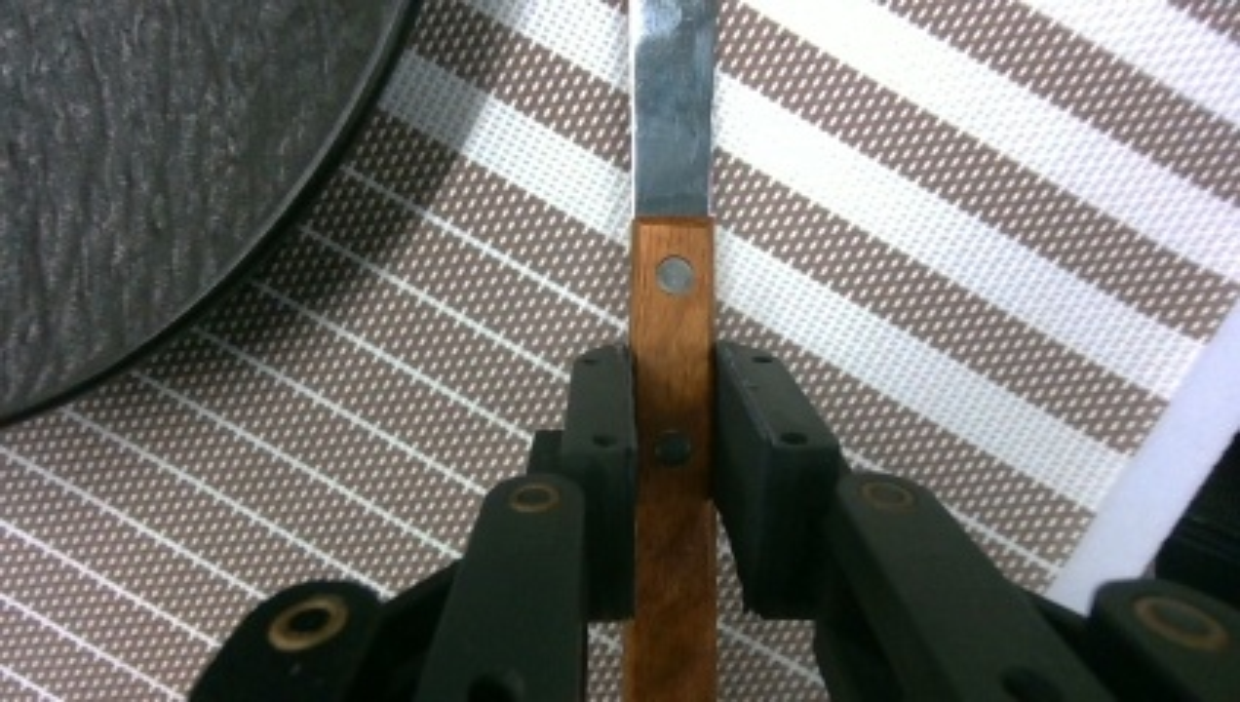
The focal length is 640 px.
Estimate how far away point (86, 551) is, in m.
0.123
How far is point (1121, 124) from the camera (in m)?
0.109
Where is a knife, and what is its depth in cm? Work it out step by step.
Pixel: (674, 408)
Edge pixels: (633, 351), (712, 351)
Span in the image = 712 - 633 = 79 px
Real span ≈ 1.2 cm
Distance from the camera = focal length × real span / span in the image = 640 × 1.2 / 79 = 9.7 cm
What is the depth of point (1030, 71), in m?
0.109
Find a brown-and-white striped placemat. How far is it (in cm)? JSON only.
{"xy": [937, 250], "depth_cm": 11.3}
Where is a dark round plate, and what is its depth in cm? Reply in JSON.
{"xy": [162, 162], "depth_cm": 10.3}
